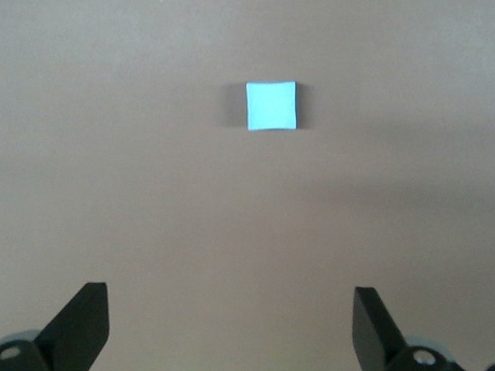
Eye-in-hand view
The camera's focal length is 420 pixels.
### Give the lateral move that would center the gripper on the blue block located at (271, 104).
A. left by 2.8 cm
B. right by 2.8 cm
B. right by 2.8 cm

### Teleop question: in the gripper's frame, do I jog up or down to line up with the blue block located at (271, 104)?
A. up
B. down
A. up

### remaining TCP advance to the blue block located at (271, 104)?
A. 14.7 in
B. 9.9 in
A. 14.7 in

